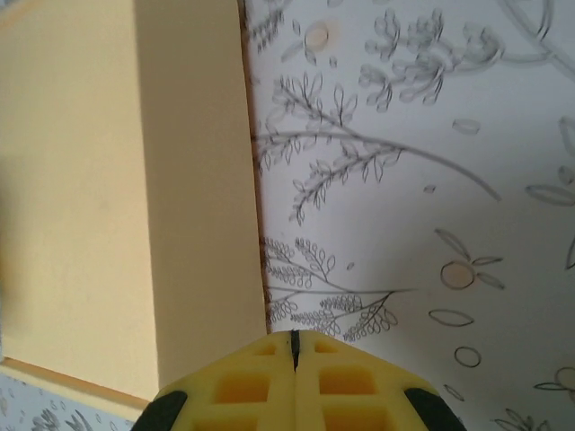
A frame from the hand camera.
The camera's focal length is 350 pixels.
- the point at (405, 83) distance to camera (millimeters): 105
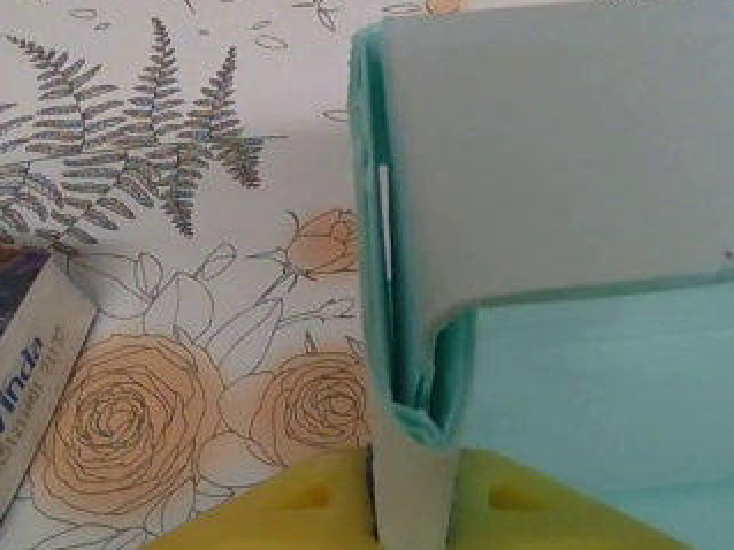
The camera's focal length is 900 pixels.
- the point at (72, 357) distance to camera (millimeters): 192
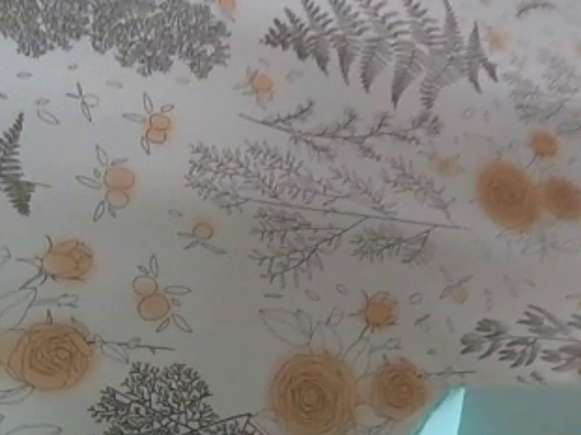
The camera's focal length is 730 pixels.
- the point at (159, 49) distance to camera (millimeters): 374
